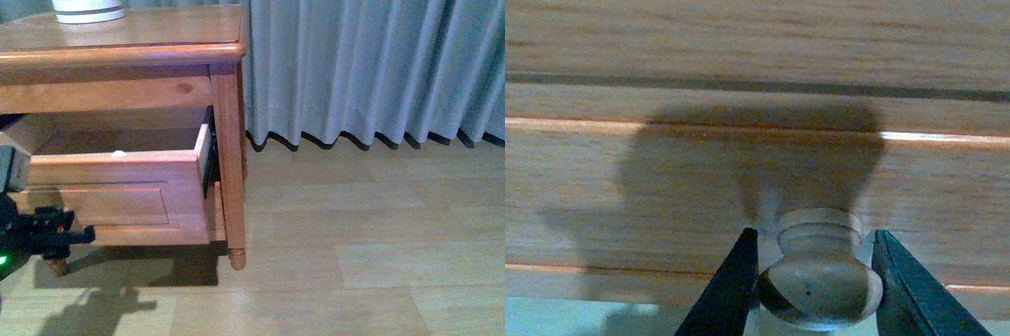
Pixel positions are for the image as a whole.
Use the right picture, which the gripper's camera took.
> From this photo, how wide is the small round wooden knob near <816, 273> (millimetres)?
20 mm
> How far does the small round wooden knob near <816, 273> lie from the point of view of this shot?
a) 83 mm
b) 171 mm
a
